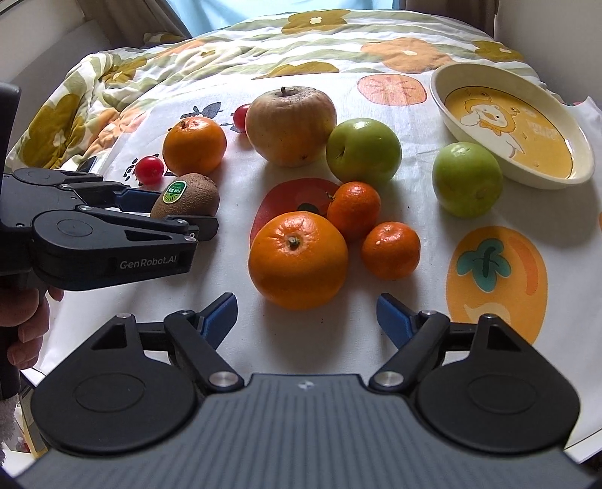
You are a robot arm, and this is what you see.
Operator: Does a 0.11 meters opening suffice to grasp the orange at (297, 257) across its width? (Y/N)
Robot: Y.
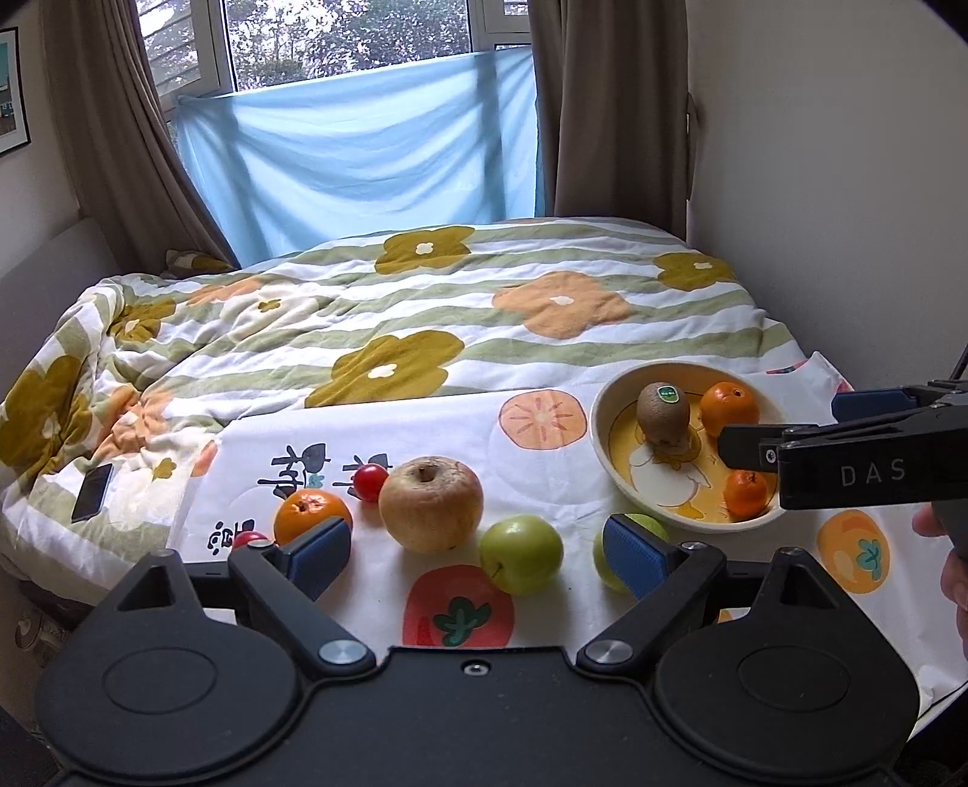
Operator: Does a 0.1 meters opening suffice to grasp the pale apple at (431, 498) across its width? (Y/N)
Robot: Y.
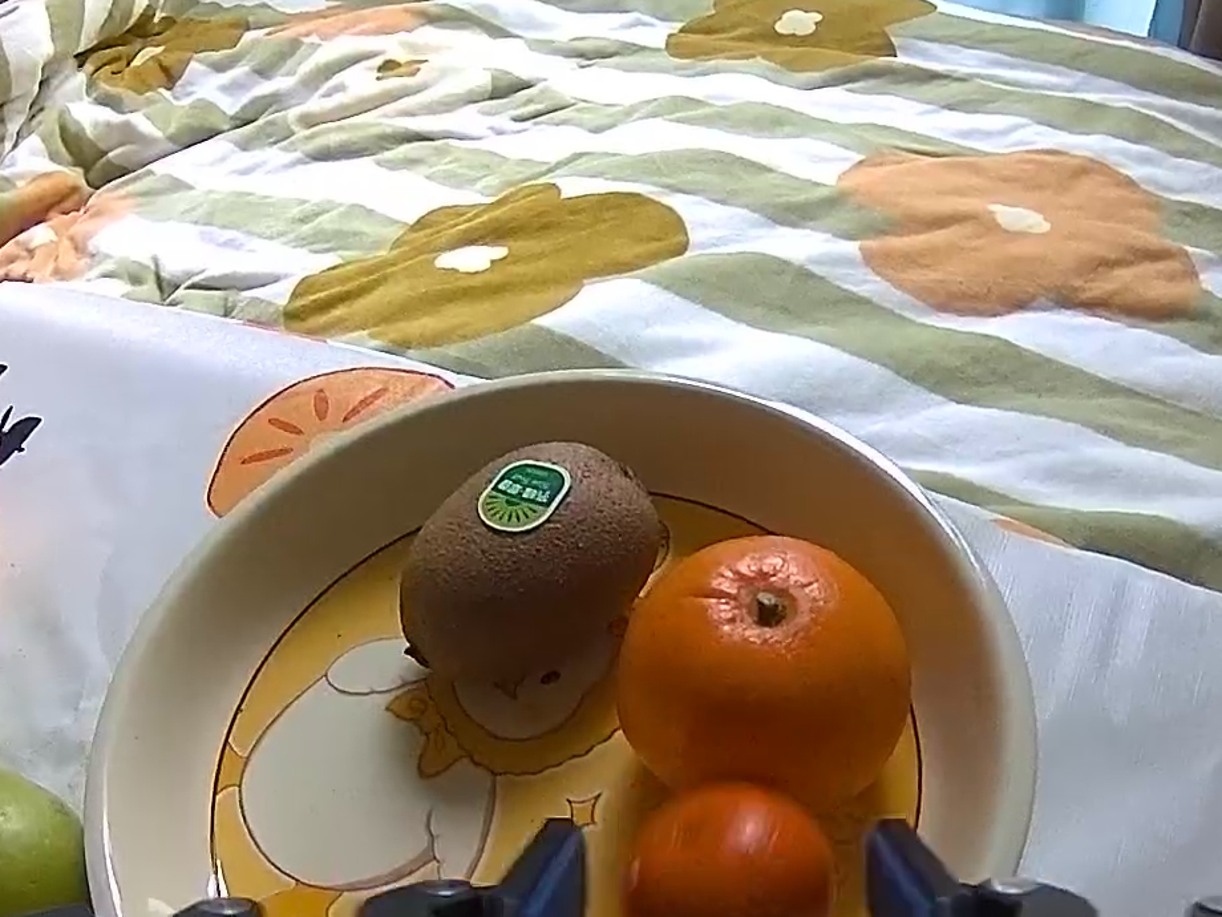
Operator: Does a 0.1 meters opening suffice to grasp the kiwi across its width? (Y/N)
Robot: Y.
